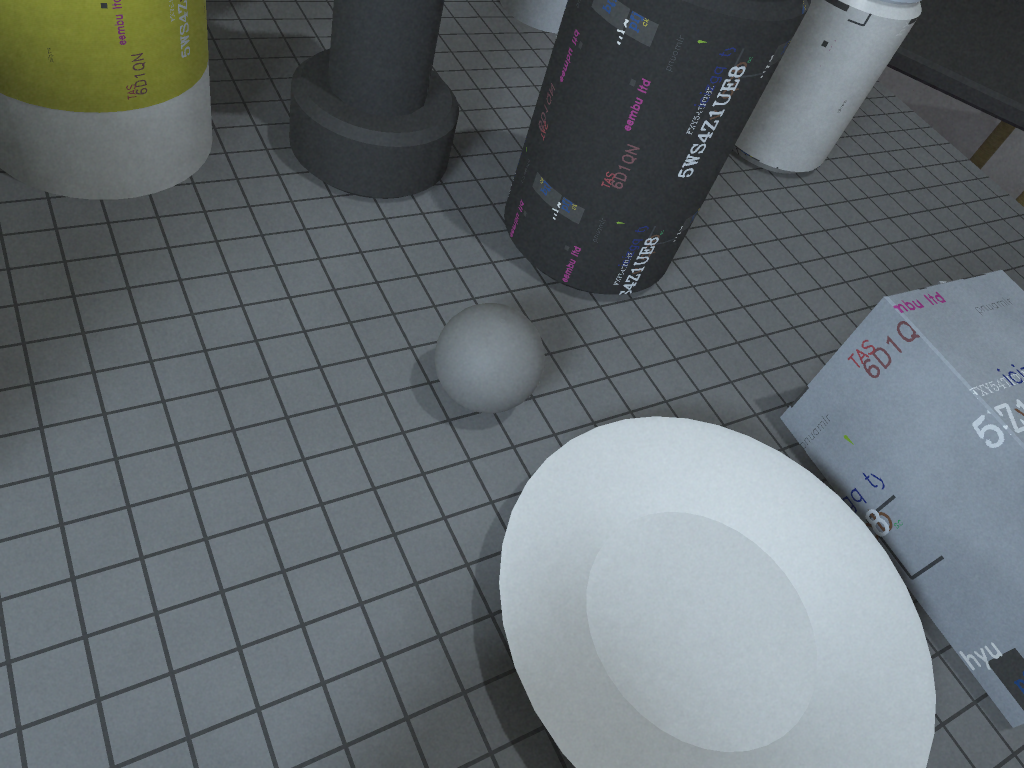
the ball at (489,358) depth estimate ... 10 inches
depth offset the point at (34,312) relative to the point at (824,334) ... -4 inches
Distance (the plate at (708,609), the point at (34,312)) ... 10 inches
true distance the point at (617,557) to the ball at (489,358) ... 3 inches
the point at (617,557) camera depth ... 10 inches
